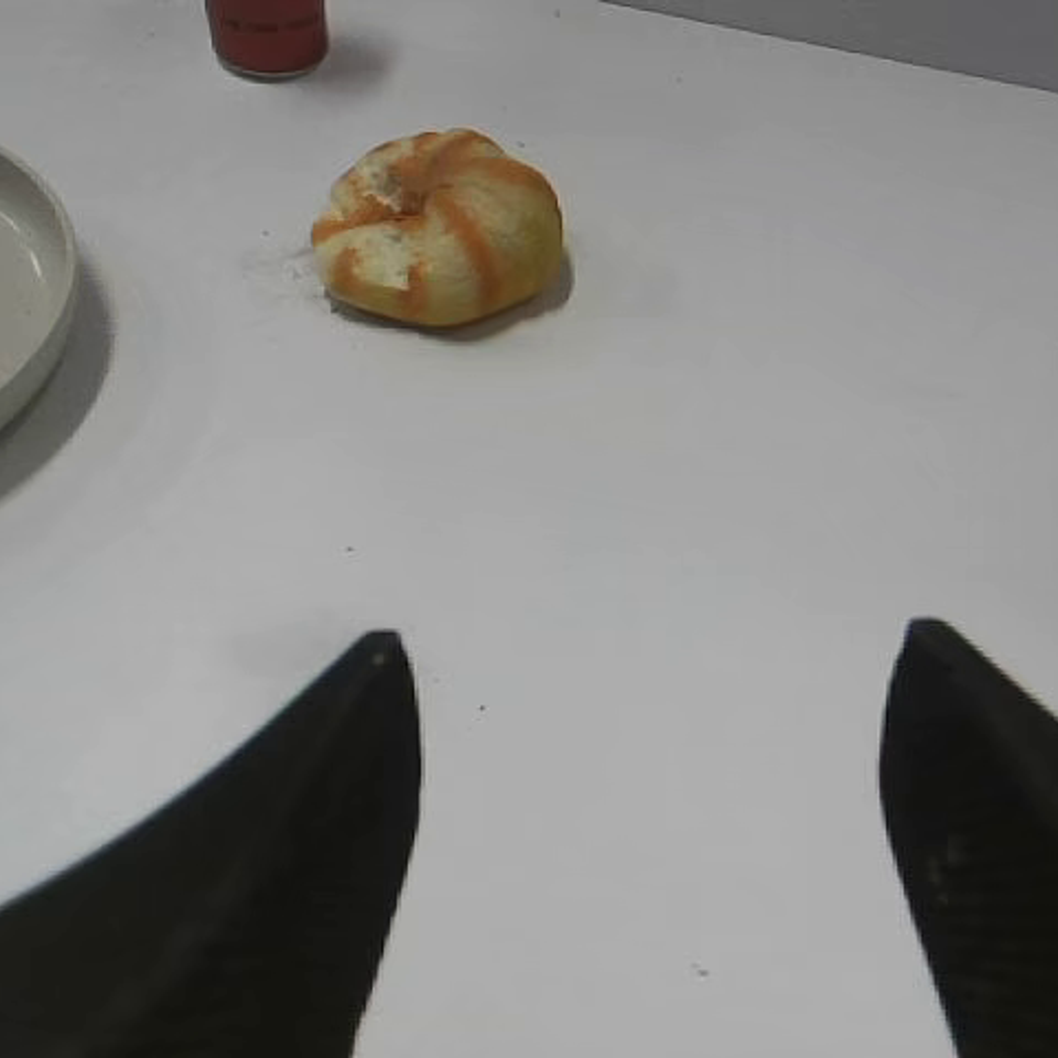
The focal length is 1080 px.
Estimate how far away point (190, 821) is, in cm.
7.8
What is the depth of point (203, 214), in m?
0.48
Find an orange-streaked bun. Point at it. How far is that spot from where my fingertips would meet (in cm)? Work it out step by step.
Where the fingertips would meet: at (660, 715), depth ≈ 12.1 cm
Orange-streaked bun: at (437, 228), depth ≈ 42.2 cm
Ahead = object depth - fingertip depth = 42.2 - 12.1 = 30.1 cm
Right of the fingertips ≈ -8.9 cm
Down from the fingertips ≈ -12.7 cm
Straight-line distance = √(ahead² + right² + down²) = √(30.1² + (-8.9)² + (-12.7)²) = 33.9 cm
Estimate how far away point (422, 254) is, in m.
0.42
